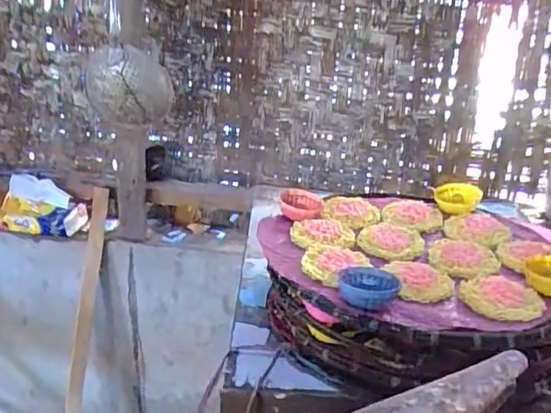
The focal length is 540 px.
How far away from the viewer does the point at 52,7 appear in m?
1.22

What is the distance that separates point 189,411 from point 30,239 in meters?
0.62

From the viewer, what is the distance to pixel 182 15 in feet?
4.05

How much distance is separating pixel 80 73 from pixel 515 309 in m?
1.09

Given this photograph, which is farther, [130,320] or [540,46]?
[130,320]

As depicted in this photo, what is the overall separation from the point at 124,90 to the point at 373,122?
1.940ft

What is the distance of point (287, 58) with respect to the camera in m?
1.30

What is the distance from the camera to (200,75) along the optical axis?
1.32m

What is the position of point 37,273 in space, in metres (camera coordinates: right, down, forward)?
(-0.598, 0.170, 1.359)

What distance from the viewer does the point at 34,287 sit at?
1364 millimetres

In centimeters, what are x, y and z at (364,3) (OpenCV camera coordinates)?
(20.2, -46.0, 123.3)

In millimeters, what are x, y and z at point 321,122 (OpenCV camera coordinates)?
(117, -212, 1375)

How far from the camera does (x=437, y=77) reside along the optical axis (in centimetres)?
120.9

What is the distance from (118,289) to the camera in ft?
4.51

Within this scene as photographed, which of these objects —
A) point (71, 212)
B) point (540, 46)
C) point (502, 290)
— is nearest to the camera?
point (502, 290)

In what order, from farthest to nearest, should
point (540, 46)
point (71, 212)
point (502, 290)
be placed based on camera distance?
point (71, 212) → point (540, 46) → point (502, 290)

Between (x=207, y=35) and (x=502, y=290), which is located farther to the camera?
(x=207, y=35)

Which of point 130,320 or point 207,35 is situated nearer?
point 207,35

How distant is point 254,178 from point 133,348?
54.8 cm

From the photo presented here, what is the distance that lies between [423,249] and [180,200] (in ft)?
2.74

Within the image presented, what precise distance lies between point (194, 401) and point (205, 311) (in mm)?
280

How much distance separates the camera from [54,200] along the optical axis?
1.31 m

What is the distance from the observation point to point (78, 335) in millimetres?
1376
